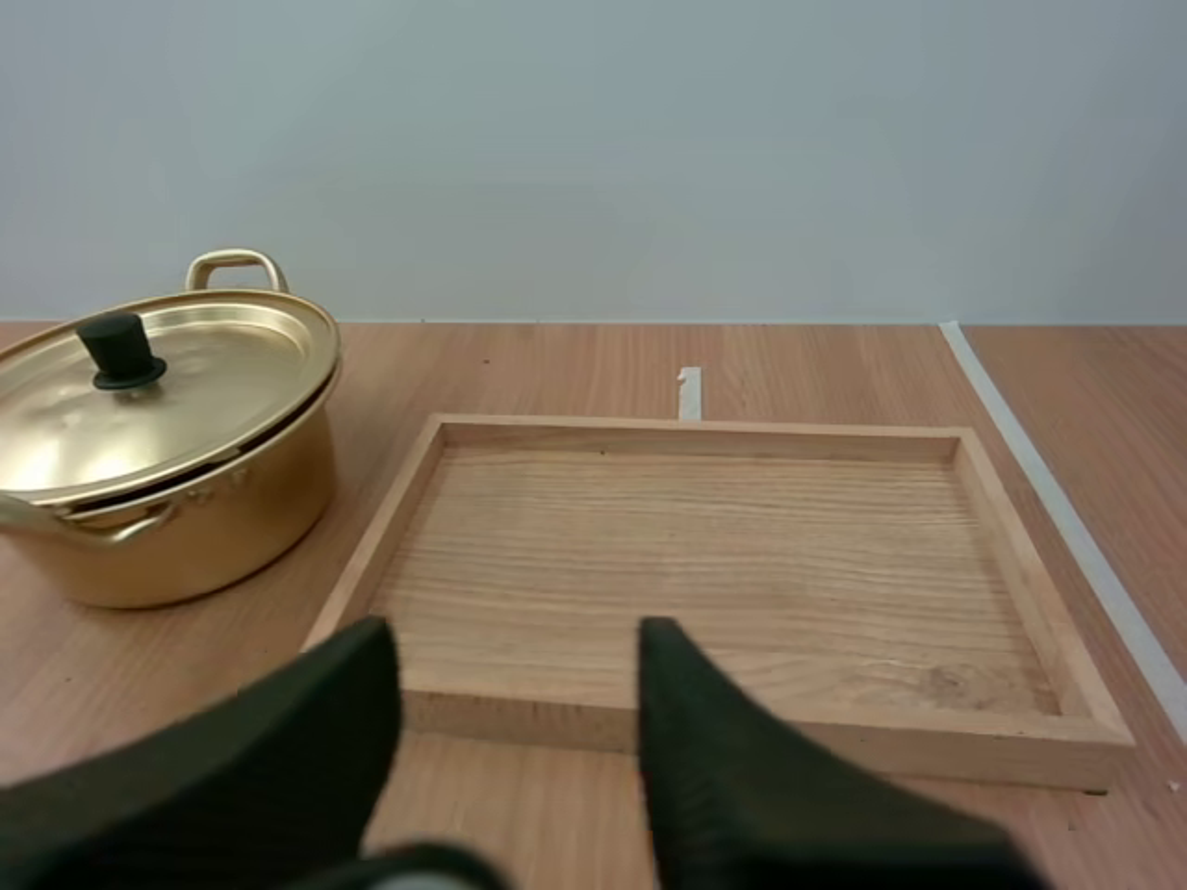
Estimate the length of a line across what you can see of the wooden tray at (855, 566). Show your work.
True size ≈ 26.0 cm
Opposite edges: (352, 555), (1064, 612)
Size in pixels = √((1064 - 352)² + (612 - 555)²) = 714 px
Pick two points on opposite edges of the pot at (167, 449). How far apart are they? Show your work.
True size ≈ 12.1 cm
Opposite edges: (112, 311), (239, 577)
Size in pixels = √((239 - 112)² + (577 - 311)²) = 295 px
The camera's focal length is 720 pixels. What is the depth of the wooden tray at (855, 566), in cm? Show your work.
Distance from the camera = focal length × true size / size in pixels = 720 × 26.0 / 714 = 26.2 cm
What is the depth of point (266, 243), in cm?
48.2
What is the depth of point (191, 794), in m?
0.063
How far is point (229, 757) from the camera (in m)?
0.069
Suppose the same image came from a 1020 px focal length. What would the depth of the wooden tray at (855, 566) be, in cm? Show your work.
Distance from the camera = focal length × true size / size in pixels = 1020 × 26.0 / 714 = 37.1 cm
